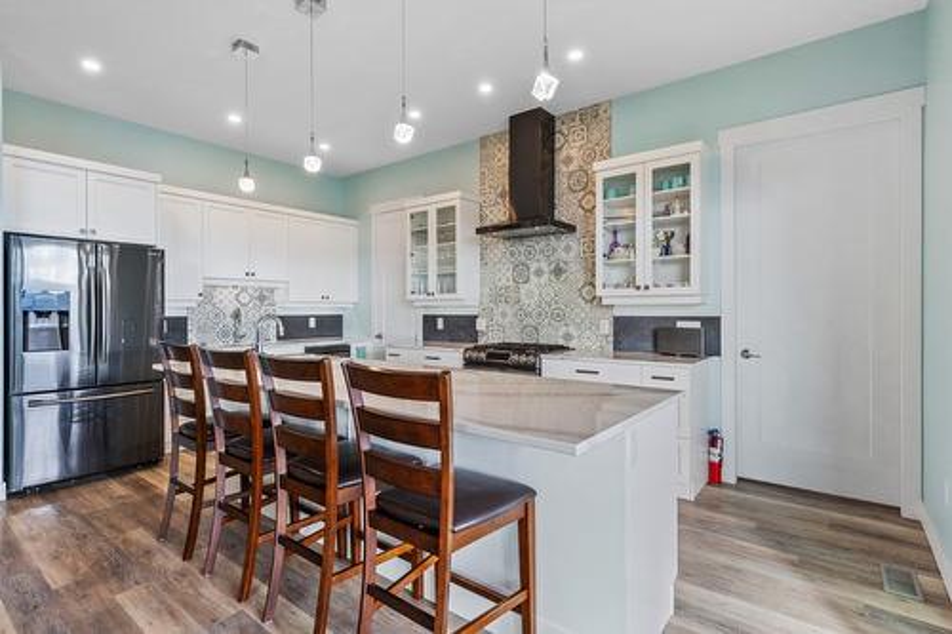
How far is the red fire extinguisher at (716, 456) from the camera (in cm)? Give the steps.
Edges: (715, 428), (715, 484)
True size ~ 38.8 cm
Size in the image = 484 - 428 = 56 px
Focal length ~ 490 px
Depth = focal length * true size / size in the image = 490 * 38.8 / 56 = 339.5 cm
